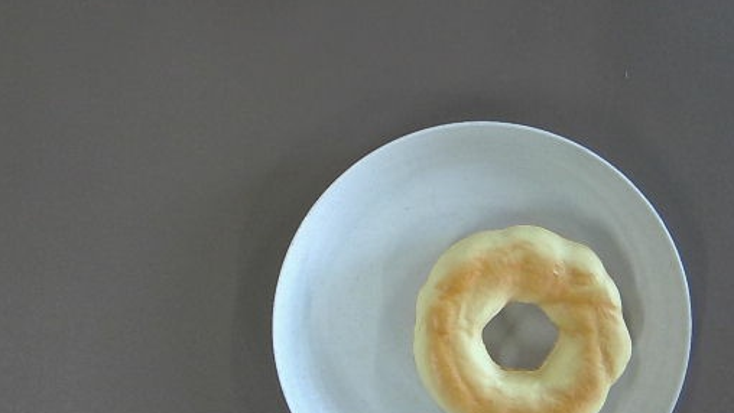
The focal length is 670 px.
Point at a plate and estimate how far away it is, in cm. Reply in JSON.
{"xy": [442, 182], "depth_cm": 32.5}
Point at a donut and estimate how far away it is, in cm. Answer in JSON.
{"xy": [491, 269], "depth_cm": 30.2}
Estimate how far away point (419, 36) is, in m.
0.329
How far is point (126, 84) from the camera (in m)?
0.333
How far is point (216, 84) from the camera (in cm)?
33.2
